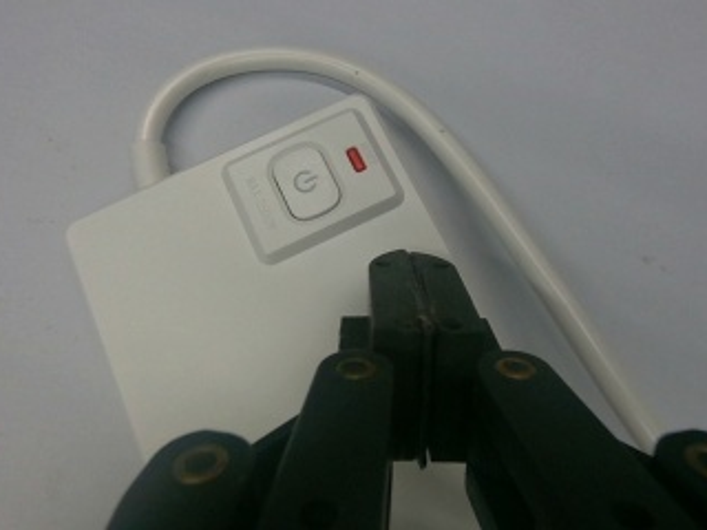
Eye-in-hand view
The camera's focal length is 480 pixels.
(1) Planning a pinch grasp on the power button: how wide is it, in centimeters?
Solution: 1.3
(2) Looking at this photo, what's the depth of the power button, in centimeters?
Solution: 11.7
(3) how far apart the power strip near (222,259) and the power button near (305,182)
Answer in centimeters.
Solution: 2.8
